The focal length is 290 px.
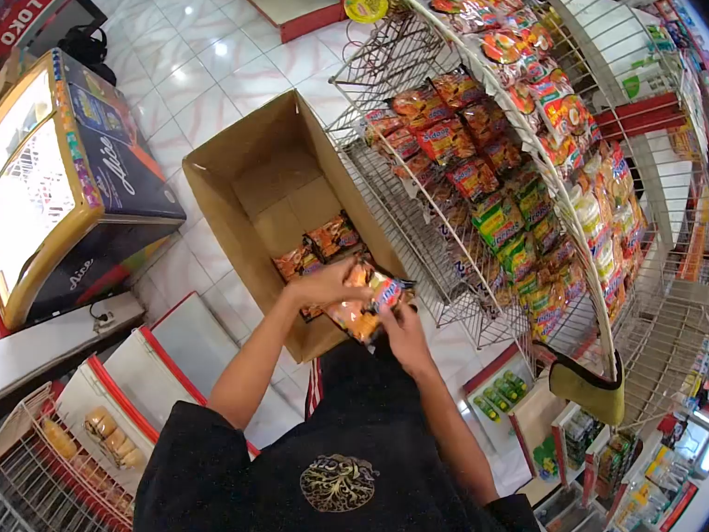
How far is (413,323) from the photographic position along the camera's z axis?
0.458 m

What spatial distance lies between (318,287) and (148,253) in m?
1.036

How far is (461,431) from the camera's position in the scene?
1.243ft

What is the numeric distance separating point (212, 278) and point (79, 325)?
703 millimetres

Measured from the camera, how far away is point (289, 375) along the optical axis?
132.3 cm

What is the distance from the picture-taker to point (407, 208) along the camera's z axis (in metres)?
1.310

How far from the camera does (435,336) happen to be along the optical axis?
5.093 ft

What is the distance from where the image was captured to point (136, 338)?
0.721 meters

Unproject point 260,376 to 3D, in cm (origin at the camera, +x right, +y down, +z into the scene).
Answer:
(-13.8, 16.4, 38.7)

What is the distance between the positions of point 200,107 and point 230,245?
3.771 ft

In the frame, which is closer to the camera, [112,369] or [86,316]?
[112,369]

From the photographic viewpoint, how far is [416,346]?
1.449ft

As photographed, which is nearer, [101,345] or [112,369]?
[112,369]

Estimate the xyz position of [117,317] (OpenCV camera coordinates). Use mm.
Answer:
(-1071, 227, 951)

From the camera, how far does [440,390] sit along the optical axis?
1.321 ft

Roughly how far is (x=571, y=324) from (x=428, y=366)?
0.579 meters

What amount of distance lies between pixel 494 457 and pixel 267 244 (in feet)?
7.208

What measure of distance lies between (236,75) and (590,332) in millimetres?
1866

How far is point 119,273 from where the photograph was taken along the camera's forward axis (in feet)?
2.957

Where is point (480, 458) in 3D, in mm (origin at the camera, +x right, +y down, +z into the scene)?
(206, 304, 348)
